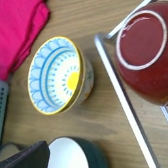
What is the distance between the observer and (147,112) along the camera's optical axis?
0.358m

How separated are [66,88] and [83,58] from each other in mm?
87

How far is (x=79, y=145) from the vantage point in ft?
1.180

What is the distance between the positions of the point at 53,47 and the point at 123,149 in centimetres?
20.1

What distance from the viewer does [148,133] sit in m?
0.351

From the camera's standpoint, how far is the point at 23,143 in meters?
0.573

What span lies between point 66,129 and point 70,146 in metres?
0.105

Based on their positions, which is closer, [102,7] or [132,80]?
[132,80]

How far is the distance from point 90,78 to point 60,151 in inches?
4.78

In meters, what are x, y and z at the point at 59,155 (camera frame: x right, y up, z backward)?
(-0.037, -0.110, -0.397)

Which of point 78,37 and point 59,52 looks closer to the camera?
point 59,52

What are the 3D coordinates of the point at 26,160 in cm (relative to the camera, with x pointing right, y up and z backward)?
(-2.7, -3.7, -12.5)

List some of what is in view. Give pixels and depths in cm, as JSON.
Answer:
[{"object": "red bowl", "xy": [165, 53], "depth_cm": 23.2}]

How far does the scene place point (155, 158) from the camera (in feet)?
0.779

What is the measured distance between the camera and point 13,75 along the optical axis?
643 millimetres

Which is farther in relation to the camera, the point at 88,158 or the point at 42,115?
the point at 42,115

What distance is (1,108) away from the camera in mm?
625

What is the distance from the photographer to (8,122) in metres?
0.632
